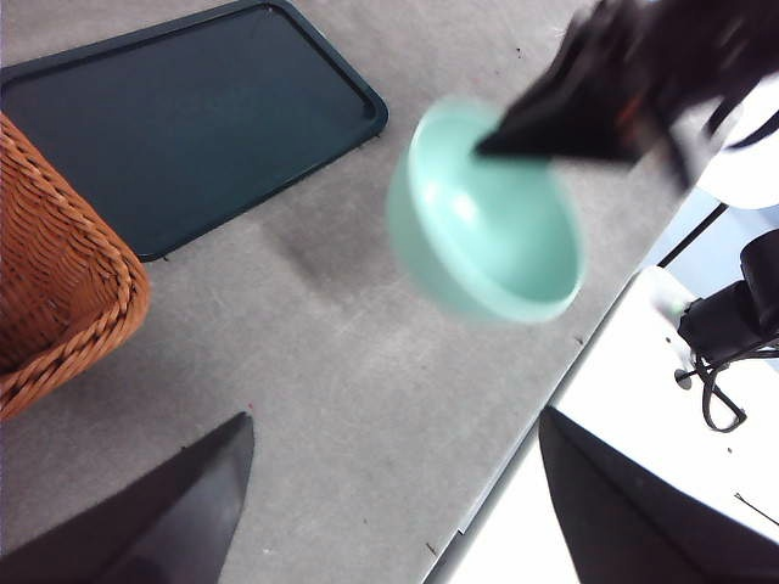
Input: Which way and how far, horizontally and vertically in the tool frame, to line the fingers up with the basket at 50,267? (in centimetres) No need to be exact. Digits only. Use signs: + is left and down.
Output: (+19, +2)
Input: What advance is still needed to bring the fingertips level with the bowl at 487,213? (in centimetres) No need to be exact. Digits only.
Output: 25
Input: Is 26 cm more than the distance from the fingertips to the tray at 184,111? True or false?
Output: False.
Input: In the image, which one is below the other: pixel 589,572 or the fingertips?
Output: Pixel 589,572.
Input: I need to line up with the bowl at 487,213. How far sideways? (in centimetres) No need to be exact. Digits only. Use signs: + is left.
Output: -6
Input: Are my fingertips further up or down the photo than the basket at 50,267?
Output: Down.
